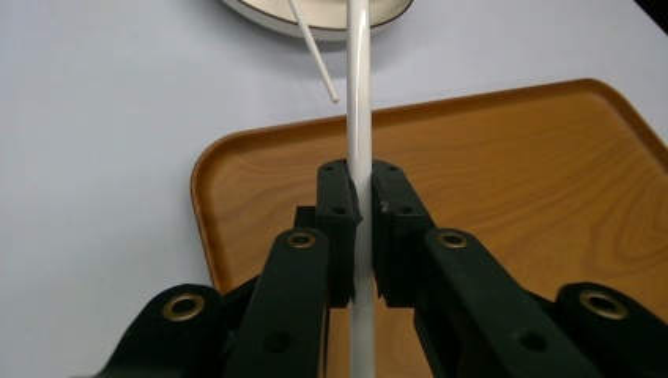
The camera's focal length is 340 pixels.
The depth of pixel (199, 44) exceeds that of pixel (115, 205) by 5.9 centimetres.
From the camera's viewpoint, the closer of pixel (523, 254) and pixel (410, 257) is pixel (410, 257).
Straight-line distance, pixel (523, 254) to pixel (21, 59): 31.7 centimetres.
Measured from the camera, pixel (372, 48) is 27.0 centimetres away.
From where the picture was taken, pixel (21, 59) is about 18.7 centimetres away.
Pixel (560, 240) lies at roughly 23.2 centimetres from the camera.
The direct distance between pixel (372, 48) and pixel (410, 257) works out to 22.9 centimetres.
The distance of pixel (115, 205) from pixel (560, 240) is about 27.1 centimetres.
